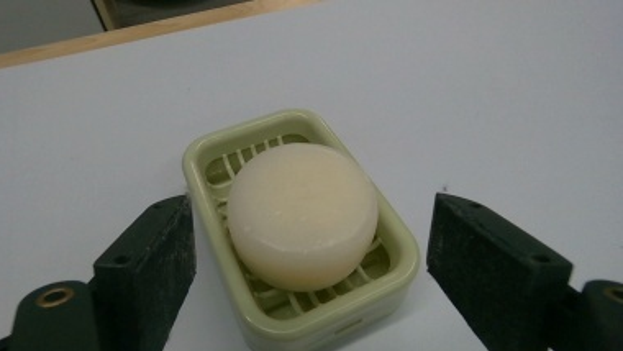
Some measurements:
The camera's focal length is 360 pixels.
### How far should the jaws open to grab the round cream-white soap bar?
63 millimetres

